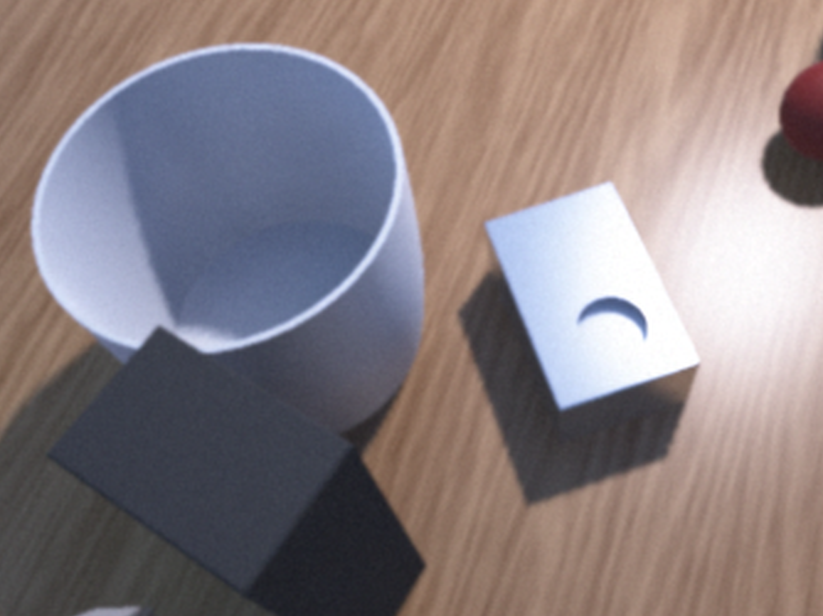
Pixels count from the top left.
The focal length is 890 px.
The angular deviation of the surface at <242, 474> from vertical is 90 deg.
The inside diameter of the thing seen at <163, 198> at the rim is 111 millimetres.
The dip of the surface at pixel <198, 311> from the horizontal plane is 1 deg.
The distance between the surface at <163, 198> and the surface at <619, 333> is 178 millimetres.
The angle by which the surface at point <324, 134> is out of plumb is 3 deg.
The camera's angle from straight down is 30 deg.
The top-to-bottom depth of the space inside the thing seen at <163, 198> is 92 millimetres.
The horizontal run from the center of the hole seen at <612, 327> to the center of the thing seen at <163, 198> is 125 millimetres.
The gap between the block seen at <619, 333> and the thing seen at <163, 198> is 26 millimetres.
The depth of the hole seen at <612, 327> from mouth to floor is 6 millimetres.
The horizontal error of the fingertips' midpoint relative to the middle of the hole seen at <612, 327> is 129 millimetres.
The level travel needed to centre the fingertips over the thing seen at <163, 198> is 173 millimetres.
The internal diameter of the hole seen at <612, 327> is 26 millimetres.
